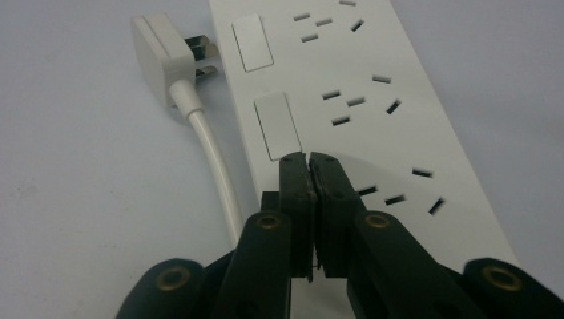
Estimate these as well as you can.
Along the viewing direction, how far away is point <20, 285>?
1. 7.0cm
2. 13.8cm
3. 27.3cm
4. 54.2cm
2
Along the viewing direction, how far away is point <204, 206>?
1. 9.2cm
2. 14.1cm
2
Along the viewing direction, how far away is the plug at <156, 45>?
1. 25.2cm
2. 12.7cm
2
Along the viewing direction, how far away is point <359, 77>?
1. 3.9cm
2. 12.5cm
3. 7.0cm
2
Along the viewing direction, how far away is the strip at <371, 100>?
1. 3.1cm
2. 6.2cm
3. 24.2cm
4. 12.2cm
4
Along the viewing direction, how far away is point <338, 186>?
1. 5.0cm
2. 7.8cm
2
